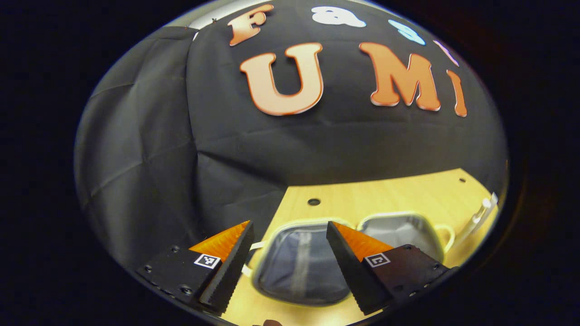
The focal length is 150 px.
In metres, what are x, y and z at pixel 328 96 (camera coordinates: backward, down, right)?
(-0.476, -0.297, 0.147)

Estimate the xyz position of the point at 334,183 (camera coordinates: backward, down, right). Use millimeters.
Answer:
(-647, 93, 208)

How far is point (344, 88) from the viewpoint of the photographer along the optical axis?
0.43 metres

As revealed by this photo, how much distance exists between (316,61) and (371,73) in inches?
8.22

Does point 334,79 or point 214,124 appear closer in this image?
point 334,79

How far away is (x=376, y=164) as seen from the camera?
1.769 ft

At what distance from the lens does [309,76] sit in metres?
0.43

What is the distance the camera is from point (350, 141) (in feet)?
1.76

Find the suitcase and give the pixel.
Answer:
[299, 267]

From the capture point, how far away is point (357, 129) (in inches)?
19.64

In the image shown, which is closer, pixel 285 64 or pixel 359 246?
pixel 359 246

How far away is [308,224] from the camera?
0.39 metres

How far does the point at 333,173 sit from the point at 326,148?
13.5cm

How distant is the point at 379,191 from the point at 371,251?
1.837ft

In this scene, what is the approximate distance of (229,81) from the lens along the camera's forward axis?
49.0 cm

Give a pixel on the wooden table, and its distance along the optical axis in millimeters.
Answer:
(389, 194), 495 millimeters

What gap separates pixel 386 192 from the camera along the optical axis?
1.680ft

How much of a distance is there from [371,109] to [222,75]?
0.65 m

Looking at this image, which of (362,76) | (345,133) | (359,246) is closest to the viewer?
(359,246)
